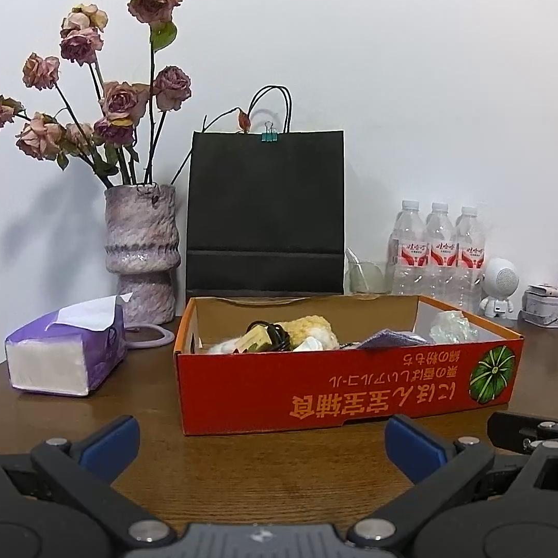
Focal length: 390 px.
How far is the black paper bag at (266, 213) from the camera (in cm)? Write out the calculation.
Real span ~ 24.8 cm
Endpoints: (187, 215), (343, 213)
Apparent span = sqrt((343 - 187)**2 + (215 - 213)**2) = 156 px
Distance = focal length * real span / apparent span = 390 * 24.8 / 156 = 62.0 cm
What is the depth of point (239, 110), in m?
0.607
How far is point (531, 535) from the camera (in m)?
0.048
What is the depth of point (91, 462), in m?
0.100
